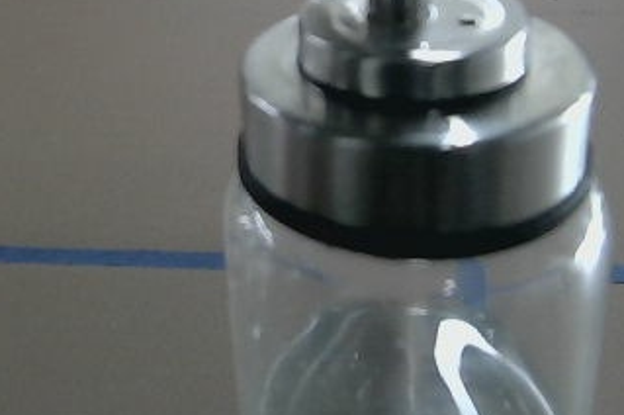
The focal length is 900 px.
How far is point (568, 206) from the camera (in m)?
0.12
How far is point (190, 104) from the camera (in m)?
0.47
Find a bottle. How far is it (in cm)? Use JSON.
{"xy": [417, 230], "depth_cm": 11.6}
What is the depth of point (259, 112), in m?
0.12
